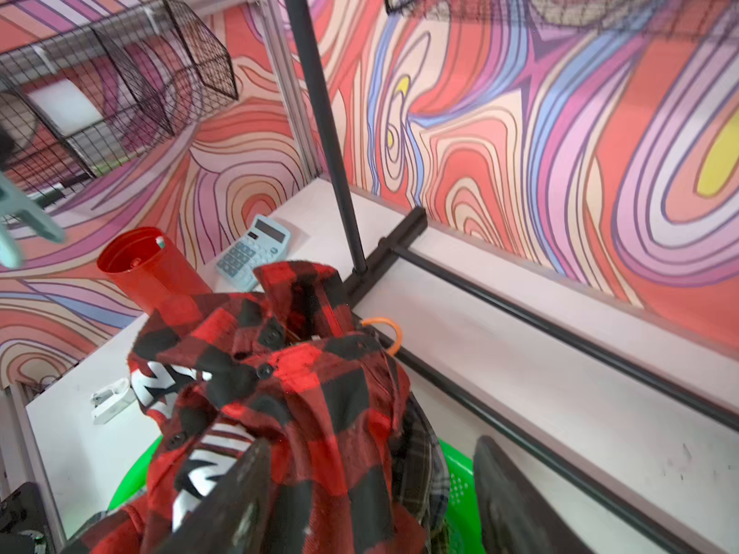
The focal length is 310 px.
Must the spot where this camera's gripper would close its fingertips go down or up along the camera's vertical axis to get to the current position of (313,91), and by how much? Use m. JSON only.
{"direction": "up", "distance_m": 0.243}

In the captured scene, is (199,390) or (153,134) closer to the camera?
(199,390)

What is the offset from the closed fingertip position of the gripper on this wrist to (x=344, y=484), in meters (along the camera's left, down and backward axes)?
(0.025, 0.088, -0.128)

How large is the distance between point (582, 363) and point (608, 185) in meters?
0.239

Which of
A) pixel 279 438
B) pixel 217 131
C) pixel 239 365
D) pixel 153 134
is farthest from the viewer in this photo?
pixel 217 131

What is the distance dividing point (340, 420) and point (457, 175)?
1.611 feet

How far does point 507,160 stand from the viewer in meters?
0.511

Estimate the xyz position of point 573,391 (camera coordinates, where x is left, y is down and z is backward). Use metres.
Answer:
(-0.280, 0.146, -0.418)

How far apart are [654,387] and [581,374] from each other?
7.7 centimetres

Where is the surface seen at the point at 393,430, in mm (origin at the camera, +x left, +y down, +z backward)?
(-19, 116, -250)

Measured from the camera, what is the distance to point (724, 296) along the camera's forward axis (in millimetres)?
412

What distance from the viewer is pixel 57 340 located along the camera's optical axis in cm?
58.9

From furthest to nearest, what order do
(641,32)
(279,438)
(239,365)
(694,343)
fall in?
(694,343) > (641,32) > (239,365) > (279,438)

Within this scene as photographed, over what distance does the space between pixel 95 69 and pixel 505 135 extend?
0.633 meters

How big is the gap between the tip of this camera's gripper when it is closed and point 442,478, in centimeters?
25.5

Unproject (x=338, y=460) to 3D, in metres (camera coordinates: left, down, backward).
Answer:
(0.023, 0.128, -0.232)

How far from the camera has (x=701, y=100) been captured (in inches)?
12.90

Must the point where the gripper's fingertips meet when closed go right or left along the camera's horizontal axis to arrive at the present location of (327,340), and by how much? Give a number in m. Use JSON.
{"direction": "left", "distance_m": 0.045}

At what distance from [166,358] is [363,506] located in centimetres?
21.9

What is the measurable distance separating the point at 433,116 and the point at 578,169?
9.84 inches

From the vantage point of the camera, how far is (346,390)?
260 mm

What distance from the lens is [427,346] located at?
19.34 inches

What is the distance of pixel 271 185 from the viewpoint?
80.4 centimetres

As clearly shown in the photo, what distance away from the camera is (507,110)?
1.531ft

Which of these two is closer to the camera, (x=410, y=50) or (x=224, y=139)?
(x=410, y=50)

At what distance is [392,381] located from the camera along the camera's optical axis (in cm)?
26.7

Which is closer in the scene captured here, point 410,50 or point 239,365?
point 239,365
